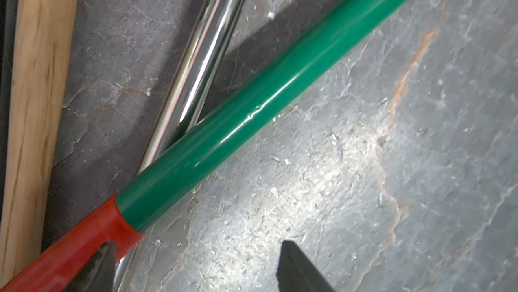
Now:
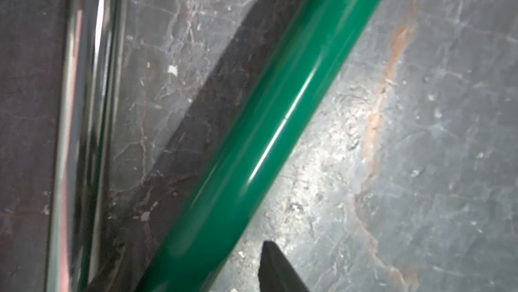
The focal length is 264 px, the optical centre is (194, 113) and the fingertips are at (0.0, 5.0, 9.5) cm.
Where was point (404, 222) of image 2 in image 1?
[406, 166]
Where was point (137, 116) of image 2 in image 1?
[237, 40]
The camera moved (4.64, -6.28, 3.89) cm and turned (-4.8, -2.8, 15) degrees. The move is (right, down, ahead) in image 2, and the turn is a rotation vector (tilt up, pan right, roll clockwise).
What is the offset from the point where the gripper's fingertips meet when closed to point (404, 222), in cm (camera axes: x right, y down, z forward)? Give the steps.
Match in image 1: (406, 166)
Lens distortion: small
Corrected for the turn = (406, 166) rotated by (4.8, 2.8, -15) degrees = (431, 85)
Shift in y = 85 - 222 = -137 px
Pixels from centre = 85 - 113 = -28 px
Depth = (focal length × move down - pixels from centre × move ahead) / shift = (264 × (-6.28) - (-28) × 3.89) / (-137) = (-1657.92 - (-108.92)) / (-137) = -1549 / (-137) = 11.3 cm
Right of the camera ≈ 9.0 cm
Down from the camera ≈ 4.4 cm
Offset = (right, down, depth) - fingertips = (9.0, 4.4, 11.3) - (0.0, 5.0, 9.5) = (9.0, -0.6, 1.8) cm
Between the fingers? no
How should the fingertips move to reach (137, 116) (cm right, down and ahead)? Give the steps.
Match in image 1: (237, 40)
Lens distortion: small
Corrected for the turn = (237, 40) rotated by (4.8, 2.8, -15) degrees = (228, 4)
Shift in y = 4 - 116 = -112 px
Pixels from centre = 4 - 113 = -109 px
Depth = (focal length × move down - pixels from centre × move ahead) / shift = (264 × (-6.28) - (-109) × 3.89) / (-112) = (-1657.92 - (-424.01)) / (-112) = -1233.91 / (-112) = 11.0 cm
Right of the camera = (x - centre x) × depth / focal length = (137 - 194) × 11.0 / 264 = -2.4 cm
Down from the camera = (y - centre y) × depth / focal length = (116 - 113) × 11.0 / 264 = 0.1 cm
Offset = (right, down, depth) - fingertips = (-2.4, 0.1, 11.0) - (0.0, 5.0, 9.5) = (-2.4, -4.9, 1.5) cm
Between the fingers? no
